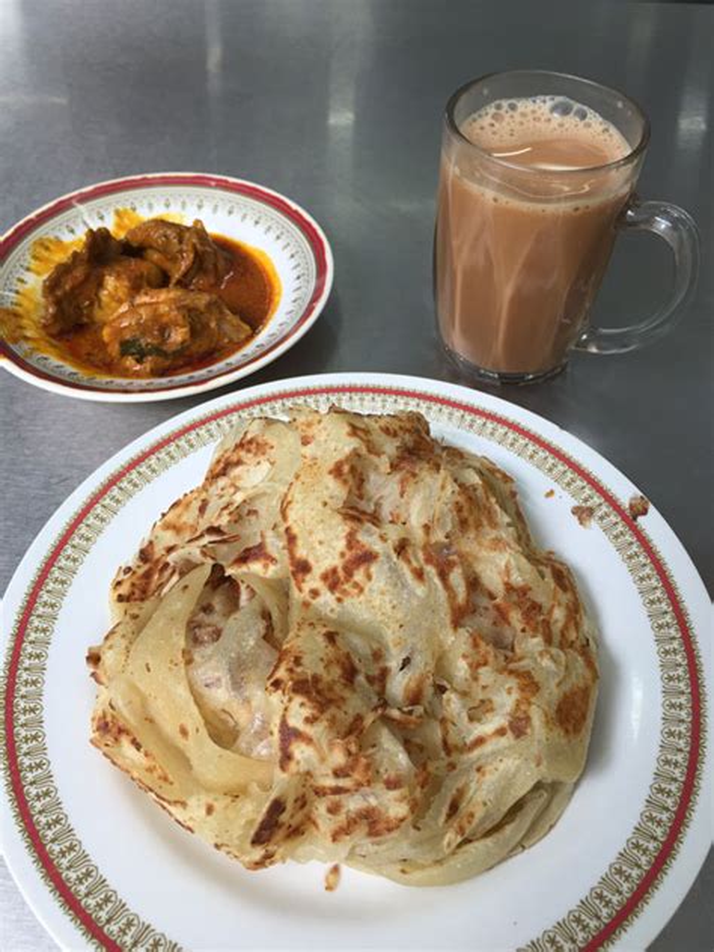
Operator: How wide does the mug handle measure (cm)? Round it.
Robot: 4
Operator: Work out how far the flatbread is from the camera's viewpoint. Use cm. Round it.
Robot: 43
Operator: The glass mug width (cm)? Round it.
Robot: 11
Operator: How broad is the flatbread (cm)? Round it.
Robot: 16
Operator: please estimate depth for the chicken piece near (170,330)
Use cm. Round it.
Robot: 59
